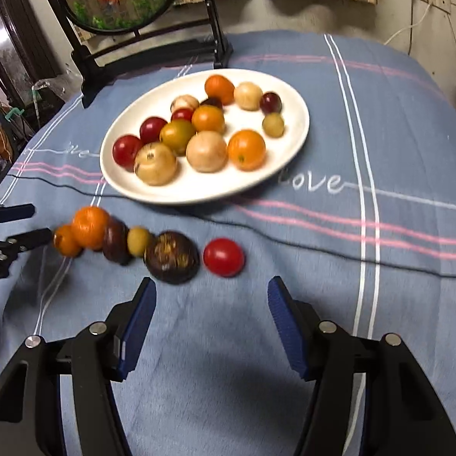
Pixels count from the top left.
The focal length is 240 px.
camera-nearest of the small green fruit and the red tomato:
red tomato
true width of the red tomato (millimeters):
33
